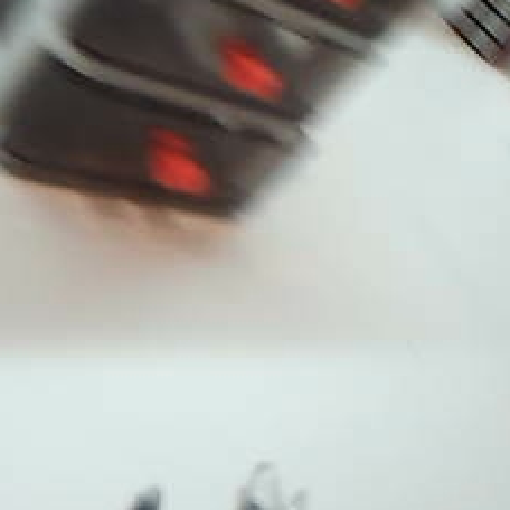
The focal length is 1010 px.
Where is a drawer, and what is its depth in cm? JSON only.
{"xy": [144, 23], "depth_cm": 37.0}
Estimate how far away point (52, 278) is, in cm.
35.2
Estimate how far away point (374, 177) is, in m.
0.59
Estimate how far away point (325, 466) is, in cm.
36.9
